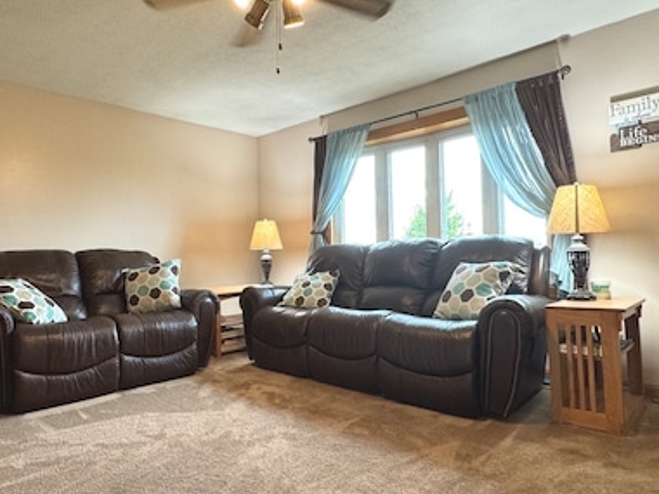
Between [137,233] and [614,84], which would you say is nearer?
[614,84]

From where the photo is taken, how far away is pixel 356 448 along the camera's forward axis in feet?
7.12

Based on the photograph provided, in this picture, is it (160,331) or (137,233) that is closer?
(160,331)

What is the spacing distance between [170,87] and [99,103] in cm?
84

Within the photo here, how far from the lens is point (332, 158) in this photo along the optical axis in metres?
4.69

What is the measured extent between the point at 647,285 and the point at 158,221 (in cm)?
403

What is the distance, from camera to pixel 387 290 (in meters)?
3.64

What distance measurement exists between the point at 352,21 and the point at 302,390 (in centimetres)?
235

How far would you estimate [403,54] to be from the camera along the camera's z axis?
3.44 m

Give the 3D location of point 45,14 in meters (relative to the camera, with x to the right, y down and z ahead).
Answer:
(-1.66, -1.35, 2.62)

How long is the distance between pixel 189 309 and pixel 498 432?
2.26 meters

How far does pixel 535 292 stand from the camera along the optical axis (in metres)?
3.05

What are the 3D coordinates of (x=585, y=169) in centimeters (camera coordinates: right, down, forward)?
(169, -52, 327)

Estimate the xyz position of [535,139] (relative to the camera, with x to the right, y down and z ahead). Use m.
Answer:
(1.42, -0.75, 3.40)

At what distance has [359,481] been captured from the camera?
1853 mm

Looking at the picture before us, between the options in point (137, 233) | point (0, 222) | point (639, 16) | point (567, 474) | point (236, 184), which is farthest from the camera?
point (236, 184)

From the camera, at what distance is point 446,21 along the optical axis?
9.73ft

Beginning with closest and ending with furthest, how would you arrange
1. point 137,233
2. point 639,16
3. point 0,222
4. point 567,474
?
point 567,474 → point 639,16 → point 0,222 → point 137,233

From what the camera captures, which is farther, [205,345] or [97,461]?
[205,345]

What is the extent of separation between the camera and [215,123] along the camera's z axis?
5.00 metres

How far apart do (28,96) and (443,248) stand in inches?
141

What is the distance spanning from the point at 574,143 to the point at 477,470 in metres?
2.34

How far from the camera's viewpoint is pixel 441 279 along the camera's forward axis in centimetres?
345
